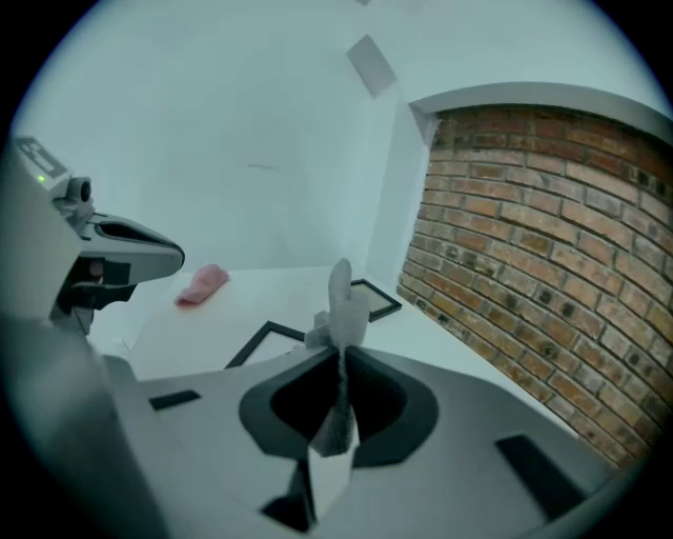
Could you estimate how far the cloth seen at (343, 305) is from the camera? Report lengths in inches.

4.8 inches

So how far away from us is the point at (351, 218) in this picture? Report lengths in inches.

25.5 inches

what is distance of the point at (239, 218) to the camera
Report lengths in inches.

17.5 inches

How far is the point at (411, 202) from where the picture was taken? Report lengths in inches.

22.9 inches

